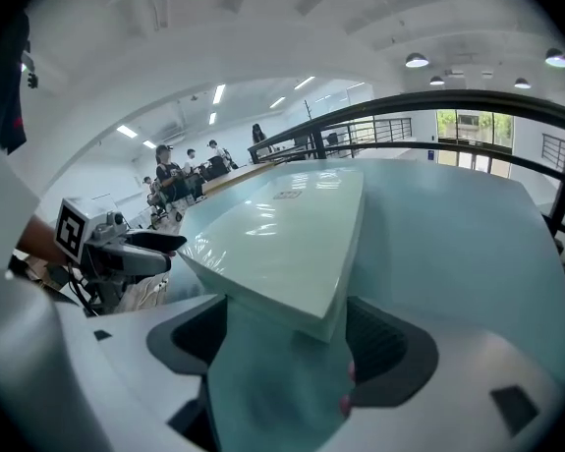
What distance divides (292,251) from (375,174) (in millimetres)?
443

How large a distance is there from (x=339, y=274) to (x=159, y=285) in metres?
1.95

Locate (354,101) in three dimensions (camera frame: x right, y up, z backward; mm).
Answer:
(2550, 4411, -3988)

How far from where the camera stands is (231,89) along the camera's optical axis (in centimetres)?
376.9

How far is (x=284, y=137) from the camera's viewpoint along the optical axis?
1342mm

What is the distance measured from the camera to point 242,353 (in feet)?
0.37

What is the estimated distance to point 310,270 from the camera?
3.77 inches

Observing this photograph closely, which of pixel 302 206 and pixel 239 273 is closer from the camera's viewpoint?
pixel 239 273

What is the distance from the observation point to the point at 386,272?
5.60 inches

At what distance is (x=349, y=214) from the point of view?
0.403ft

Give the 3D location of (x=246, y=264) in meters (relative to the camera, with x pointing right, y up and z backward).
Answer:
(-0.029, -0.031, -0.112)

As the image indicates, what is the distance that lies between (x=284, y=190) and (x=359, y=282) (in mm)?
215

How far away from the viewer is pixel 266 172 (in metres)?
0.97

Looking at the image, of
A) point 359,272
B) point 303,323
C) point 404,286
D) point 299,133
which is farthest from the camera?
point 299,133

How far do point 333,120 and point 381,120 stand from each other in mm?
4781

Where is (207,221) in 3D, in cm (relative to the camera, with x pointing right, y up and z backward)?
(-25.3, 1.5, -47.0)

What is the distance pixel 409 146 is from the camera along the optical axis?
1.775ft

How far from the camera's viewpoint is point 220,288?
0.14 m

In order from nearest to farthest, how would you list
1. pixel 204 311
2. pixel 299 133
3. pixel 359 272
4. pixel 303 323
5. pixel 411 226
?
pixel 204 311
pixel 303 323
pixel 359 272
pixel 411 226
pixel 299 133

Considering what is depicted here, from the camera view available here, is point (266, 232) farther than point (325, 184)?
No

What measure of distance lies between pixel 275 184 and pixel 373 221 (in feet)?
0.76

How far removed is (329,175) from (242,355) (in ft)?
1.08

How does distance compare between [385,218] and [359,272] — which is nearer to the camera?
[359,272]
